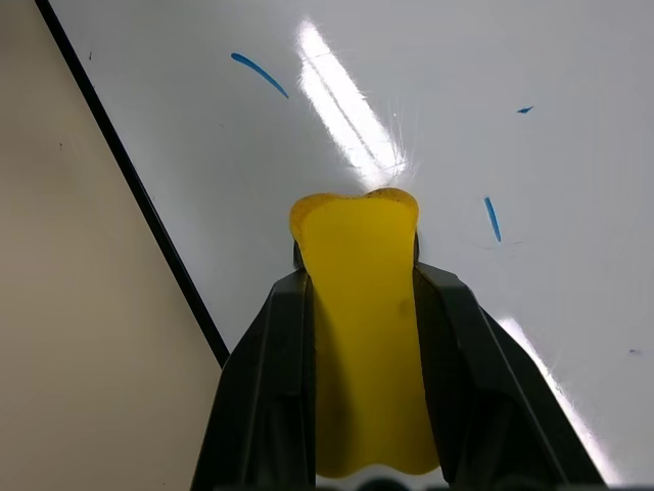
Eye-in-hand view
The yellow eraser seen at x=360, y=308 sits 9.1 centimetres from the camera.
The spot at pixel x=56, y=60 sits 16.1 centimetres from the camera.
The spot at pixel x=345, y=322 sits 9.0 centimetres from the camera.
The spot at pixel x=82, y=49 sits 17.0 centimetres from the camera.
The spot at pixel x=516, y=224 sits 14.6 centimetres from the camera.
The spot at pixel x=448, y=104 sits 15.1 centimetres from the camera.
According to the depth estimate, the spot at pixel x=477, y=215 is 14.8 centimetres from the camera.
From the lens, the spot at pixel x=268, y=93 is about 15.7 centimetres away.
